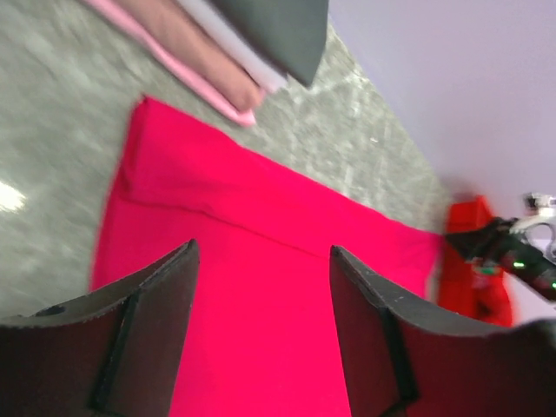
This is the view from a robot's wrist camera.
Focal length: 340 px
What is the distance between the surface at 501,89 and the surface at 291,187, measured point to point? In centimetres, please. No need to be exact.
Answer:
39 cm
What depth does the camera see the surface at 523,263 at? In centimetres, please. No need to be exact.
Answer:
56 cm
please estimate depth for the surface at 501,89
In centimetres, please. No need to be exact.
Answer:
52 cm
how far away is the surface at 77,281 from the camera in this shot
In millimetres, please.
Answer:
253 mm
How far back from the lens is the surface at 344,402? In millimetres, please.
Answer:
484 mm
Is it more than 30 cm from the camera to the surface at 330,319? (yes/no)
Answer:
yes
